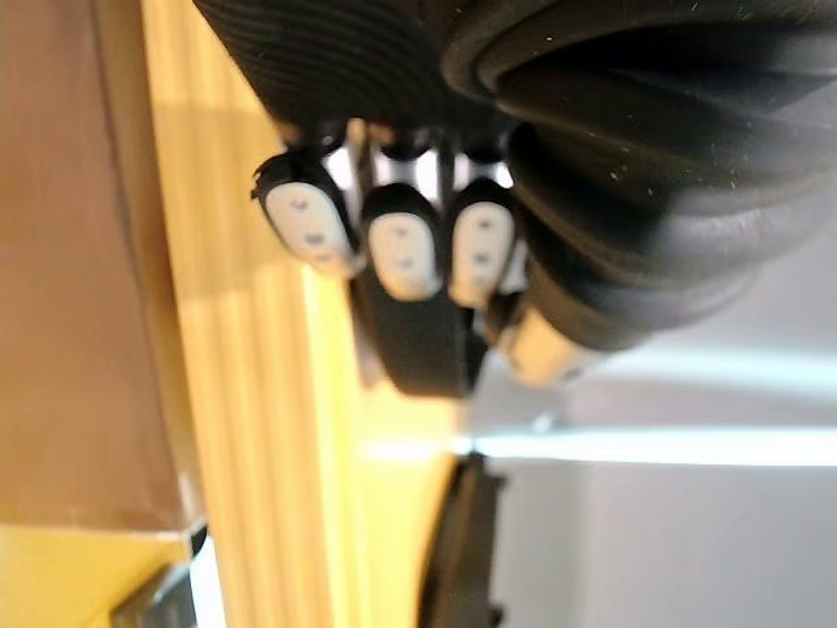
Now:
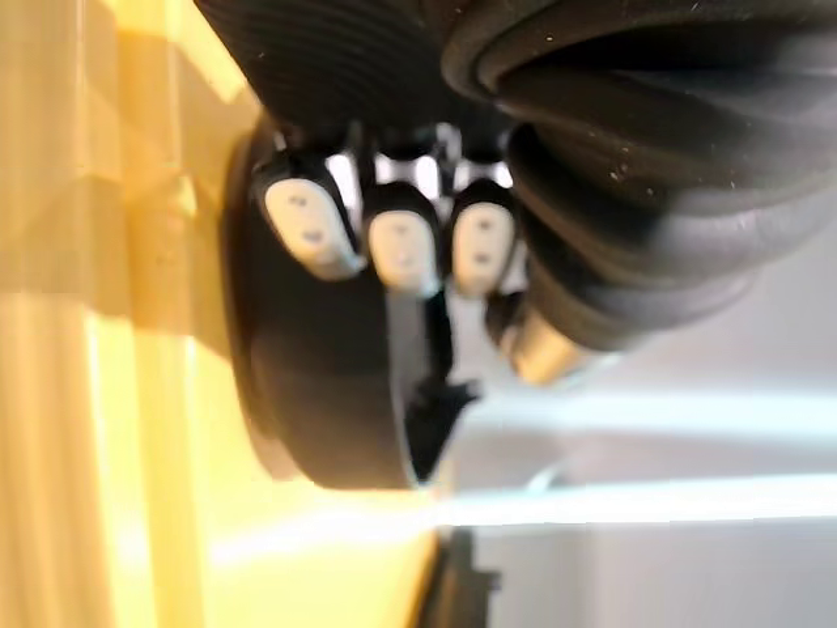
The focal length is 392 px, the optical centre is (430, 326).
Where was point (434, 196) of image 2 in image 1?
moved
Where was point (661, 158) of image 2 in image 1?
on the gripper
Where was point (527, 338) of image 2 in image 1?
on the gripper
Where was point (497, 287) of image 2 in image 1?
on the gripper
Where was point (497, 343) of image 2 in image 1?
on the gripper
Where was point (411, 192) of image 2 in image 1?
on the gripper
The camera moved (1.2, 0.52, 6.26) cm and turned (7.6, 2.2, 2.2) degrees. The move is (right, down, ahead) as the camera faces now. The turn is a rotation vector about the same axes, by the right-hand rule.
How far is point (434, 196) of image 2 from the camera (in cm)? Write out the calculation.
In image 1: it moved, so can't triangulate
Depth by eye ≈ 9.0 cm
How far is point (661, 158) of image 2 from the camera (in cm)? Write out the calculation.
In image 1: it moves with the camera, so can't triangulate
Depth by eye ≈ 4.2 cm
